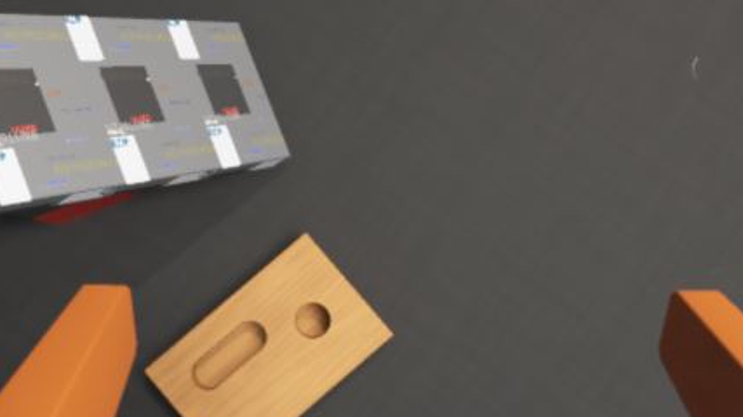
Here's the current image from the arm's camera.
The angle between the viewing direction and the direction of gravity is 6 degrees.
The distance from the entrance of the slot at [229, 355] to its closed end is 1.2 cm.
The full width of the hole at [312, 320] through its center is 1.7 cm.
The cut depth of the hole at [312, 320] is 1.6 cm.
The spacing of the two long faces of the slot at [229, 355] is 1.5 cm.
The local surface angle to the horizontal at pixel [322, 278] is 0 degrees.
